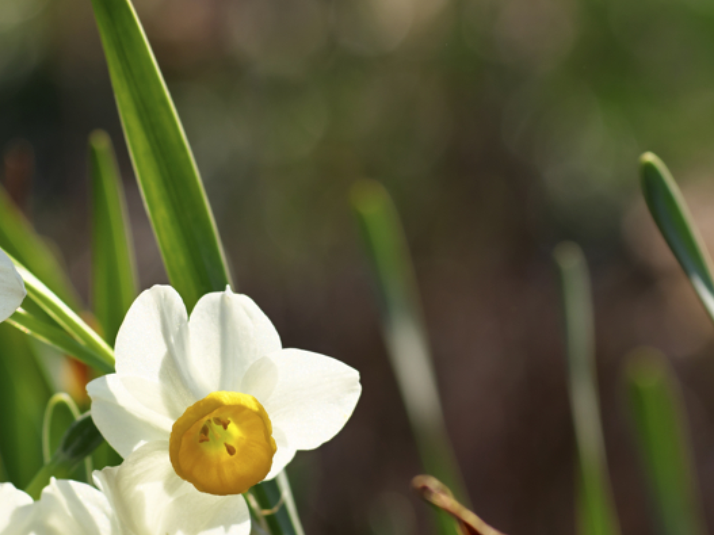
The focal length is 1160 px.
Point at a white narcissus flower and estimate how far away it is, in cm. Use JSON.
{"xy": [217, 390], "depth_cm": 13.3}
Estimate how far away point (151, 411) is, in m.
0.131
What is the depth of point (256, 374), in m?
0.131
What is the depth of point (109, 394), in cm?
12.7
